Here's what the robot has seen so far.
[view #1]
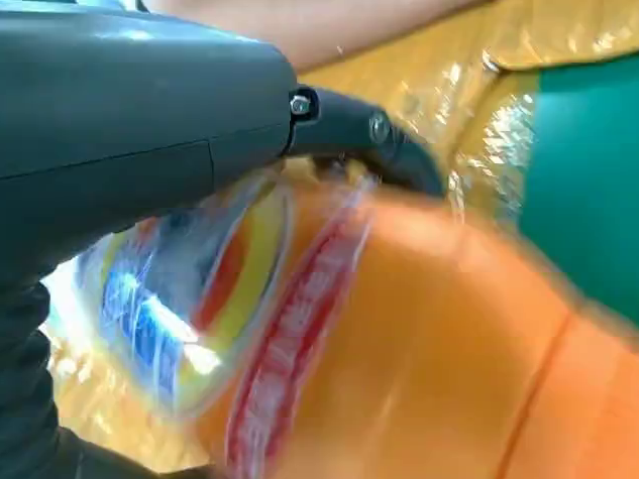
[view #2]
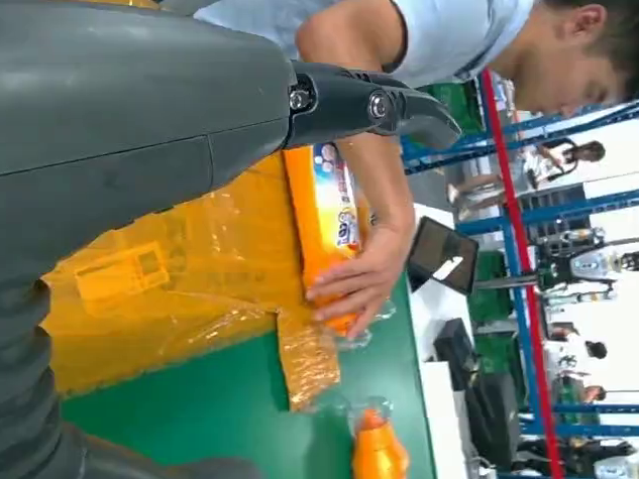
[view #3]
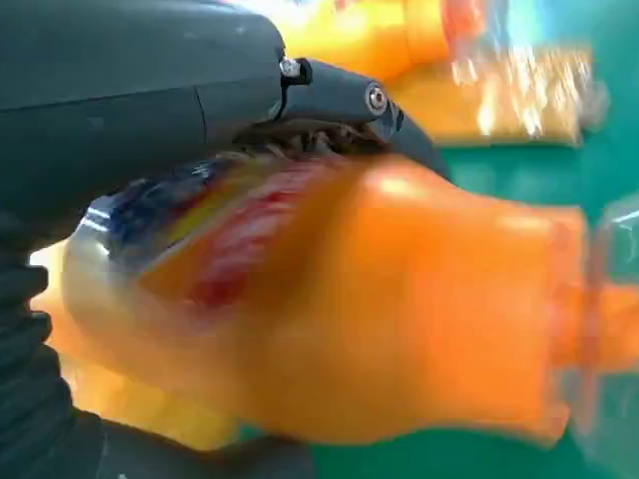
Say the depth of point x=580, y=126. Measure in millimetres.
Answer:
231 millimetres
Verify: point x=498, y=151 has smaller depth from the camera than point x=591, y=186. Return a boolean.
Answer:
false
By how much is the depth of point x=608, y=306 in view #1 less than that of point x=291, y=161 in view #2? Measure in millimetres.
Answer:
372 millimetres
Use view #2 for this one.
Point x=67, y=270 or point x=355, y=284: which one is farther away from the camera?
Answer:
point x=355, y=284
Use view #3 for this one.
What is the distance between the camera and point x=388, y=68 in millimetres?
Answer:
296 millimetres
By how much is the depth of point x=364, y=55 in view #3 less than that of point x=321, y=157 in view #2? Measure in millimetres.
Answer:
216 millimetres
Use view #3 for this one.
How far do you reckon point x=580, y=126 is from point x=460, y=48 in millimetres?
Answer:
104 millimetres
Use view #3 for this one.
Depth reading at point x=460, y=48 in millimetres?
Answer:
293 millimetres
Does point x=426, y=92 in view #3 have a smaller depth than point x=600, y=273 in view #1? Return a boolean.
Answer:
false
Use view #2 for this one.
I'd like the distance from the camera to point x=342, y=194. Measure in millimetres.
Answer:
520 millimetres
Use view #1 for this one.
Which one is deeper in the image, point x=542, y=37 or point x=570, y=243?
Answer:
point x=542, y=37
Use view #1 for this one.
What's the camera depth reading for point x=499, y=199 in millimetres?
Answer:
177 millimetres
